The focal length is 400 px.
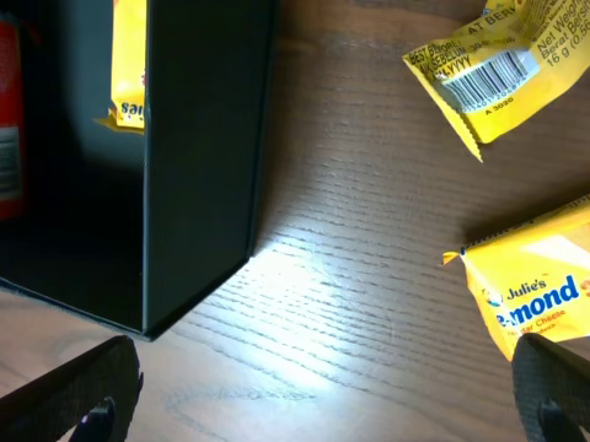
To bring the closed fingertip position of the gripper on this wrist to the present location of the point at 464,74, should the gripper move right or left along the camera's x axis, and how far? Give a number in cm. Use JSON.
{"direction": "right", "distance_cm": 4.9}

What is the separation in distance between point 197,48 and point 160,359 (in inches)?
7.85

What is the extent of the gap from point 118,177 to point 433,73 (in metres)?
0.18

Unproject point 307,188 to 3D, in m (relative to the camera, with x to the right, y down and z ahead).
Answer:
(0.007, -0.016, 0.194)

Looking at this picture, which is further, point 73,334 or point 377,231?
point 73,334

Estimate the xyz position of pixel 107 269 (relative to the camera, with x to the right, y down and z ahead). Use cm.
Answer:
(-8.2, 2.1, 18.0)

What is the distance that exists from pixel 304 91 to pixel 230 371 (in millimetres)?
167

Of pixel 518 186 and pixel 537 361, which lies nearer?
pixel 537 361

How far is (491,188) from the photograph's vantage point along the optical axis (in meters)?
0.17

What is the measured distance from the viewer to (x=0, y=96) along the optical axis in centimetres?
20.3

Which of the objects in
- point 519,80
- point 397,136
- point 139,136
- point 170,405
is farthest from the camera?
point 170,405

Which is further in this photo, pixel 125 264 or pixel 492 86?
pixel 125 264

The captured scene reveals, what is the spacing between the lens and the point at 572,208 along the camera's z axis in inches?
5.60

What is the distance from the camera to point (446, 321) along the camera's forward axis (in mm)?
189

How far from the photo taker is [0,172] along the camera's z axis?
0.21 metres

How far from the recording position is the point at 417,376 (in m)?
0.20

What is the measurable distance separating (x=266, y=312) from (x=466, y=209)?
0.12m

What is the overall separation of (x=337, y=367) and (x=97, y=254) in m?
0.14

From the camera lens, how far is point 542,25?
0.11 m

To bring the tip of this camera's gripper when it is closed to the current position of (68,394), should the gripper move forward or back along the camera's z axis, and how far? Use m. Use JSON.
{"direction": "back", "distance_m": 0.018}

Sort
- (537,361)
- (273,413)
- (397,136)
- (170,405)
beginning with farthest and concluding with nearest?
(170,405)
(273,413)
(397,136)
(537,361)

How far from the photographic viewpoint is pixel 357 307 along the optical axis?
203 millimetres

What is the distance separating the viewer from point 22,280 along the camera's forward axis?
0.16 meters

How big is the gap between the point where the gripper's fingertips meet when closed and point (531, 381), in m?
0.05

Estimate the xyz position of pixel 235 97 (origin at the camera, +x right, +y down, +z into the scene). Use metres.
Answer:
(-0.024, -0.050, 0.164)

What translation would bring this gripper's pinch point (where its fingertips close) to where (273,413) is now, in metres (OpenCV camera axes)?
(-0.018, 0.081, 0.146)

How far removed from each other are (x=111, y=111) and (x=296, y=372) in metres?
0.17
